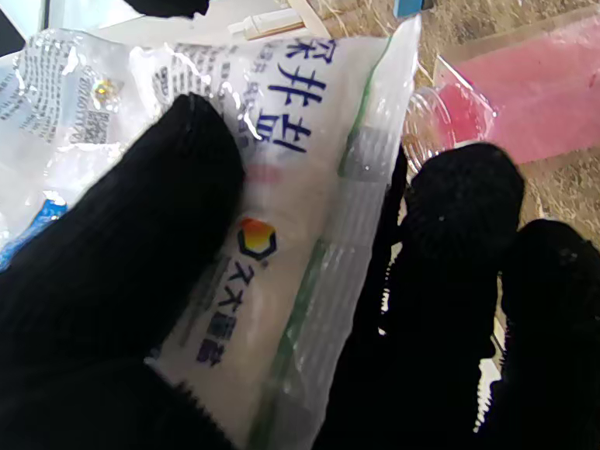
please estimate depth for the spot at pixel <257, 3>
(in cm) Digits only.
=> 116.3
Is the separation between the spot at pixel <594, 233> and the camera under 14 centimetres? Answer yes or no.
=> No.
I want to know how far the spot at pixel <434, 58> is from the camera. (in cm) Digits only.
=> 44.1
